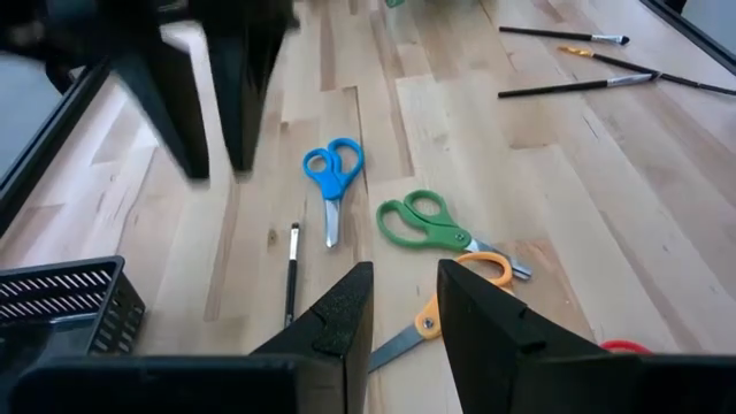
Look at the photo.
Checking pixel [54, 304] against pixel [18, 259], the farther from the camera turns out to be pixel [18, 259].
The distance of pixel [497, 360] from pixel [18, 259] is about 0.439 meters.
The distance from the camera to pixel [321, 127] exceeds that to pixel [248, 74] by 0.240 meters.
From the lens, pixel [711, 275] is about 0.242 meters away.
